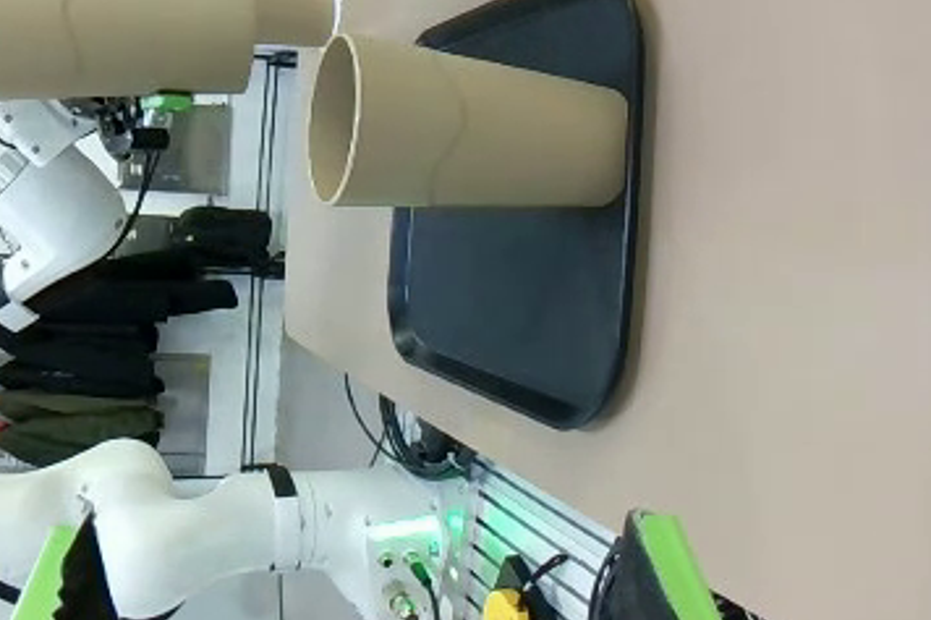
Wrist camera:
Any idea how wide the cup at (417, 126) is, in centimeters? 7.2 cm.
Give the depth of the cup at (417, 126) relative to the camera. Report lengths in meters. 0.432 m.
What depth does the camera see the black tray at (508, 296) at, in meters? 0.614 m.
